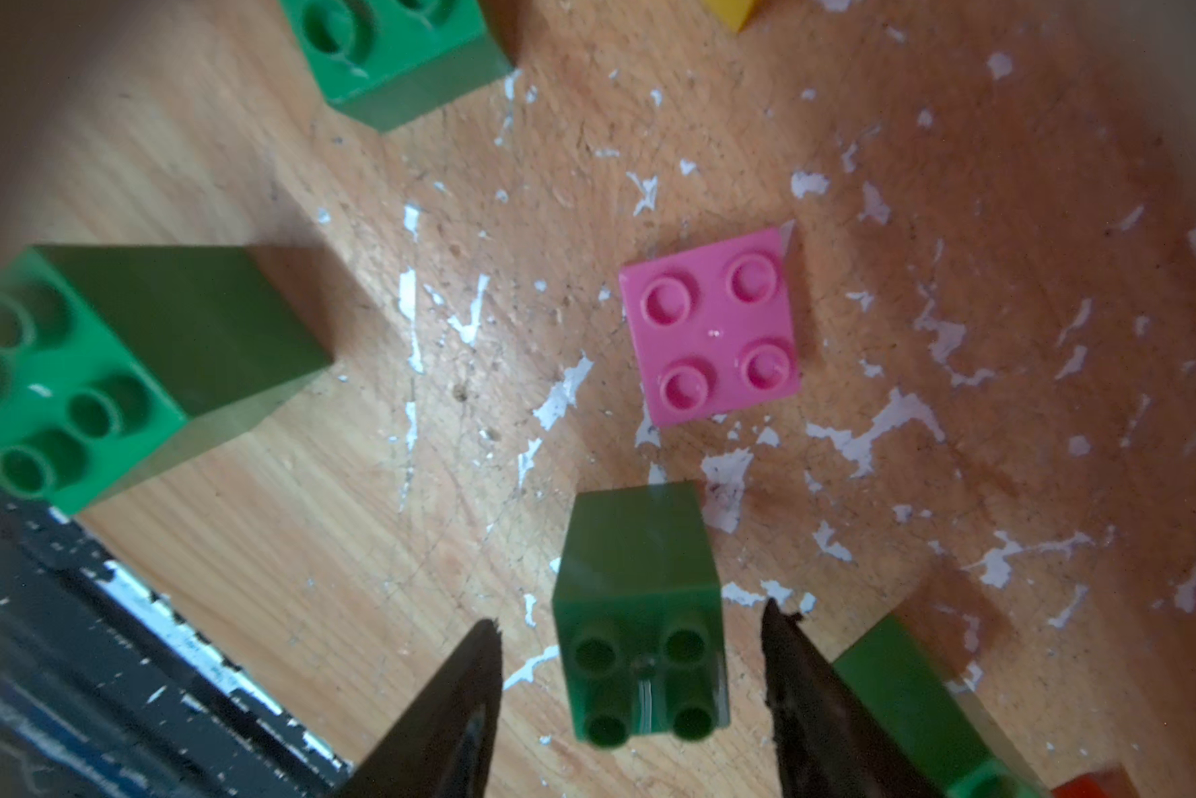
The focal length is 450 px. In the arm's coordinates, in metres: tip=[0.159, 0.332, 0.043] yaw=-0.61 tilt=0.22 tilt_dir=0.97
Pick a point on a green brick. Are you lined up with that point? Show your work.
Green brick: pixel (635, 548)
Going straight down, the gripper lands at: (637, 645)
Error right in the image ≈ 0.000 m
Error up in the image ≈ 0.019 m
Image right, in the arm's axes = (cos(yaw), sin(yaw)) = (cos(-0.61), sin(-0.61)) = (0.820, -0.573)
Image up, in the arm's axes = (-sin(yaw), cos(yaw)) = (0.573, 0.820)
Move = error right × image right + error up × image up = 0.000 × (0.820, -0.573) + 0.019 × (0.573, 0.820) = (0.011, 0.016) m
Target = tip + move = (0.159, 0.332) + (0.011, 0.016) = (0.170, 0.348) m
Distance to move = √(0.011² + 0.016²) = 0.019 m
Lined up (within 0.02 m)? 0.019 < 0.02, so yes
